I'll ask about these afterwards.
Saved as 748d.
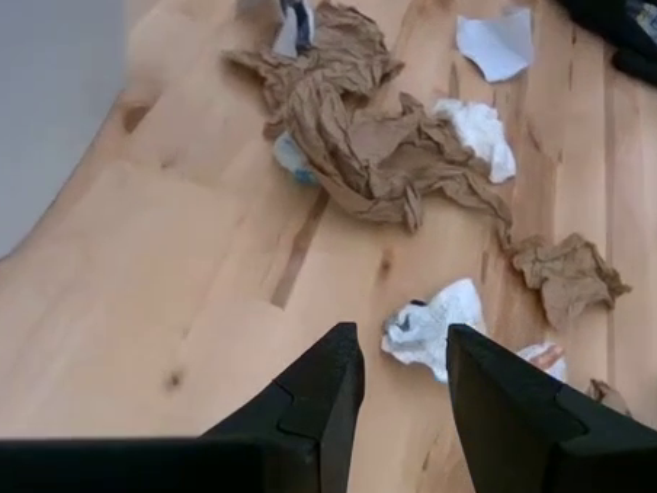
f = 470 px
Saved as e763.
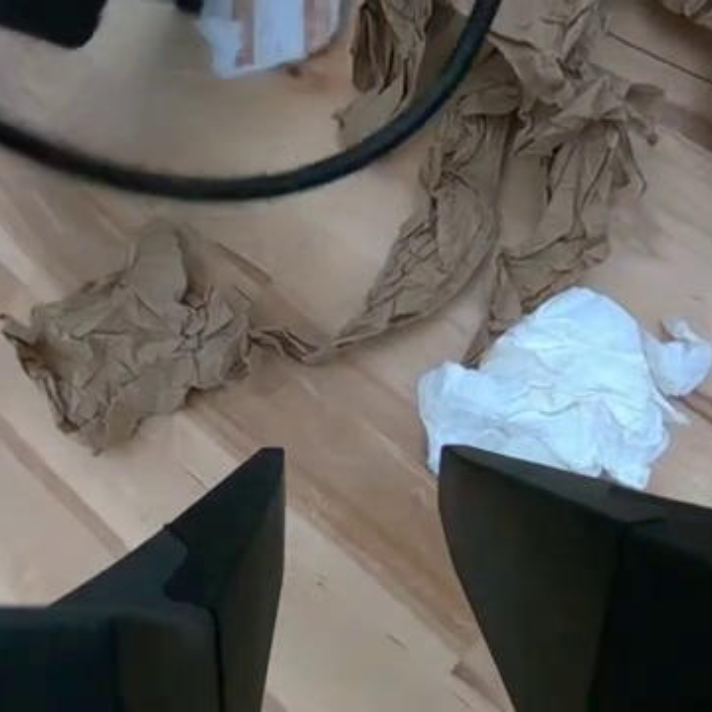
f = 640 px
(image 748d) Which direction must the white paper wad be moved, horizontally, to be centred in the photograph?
left
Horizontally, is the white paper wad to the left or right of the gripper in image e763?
right
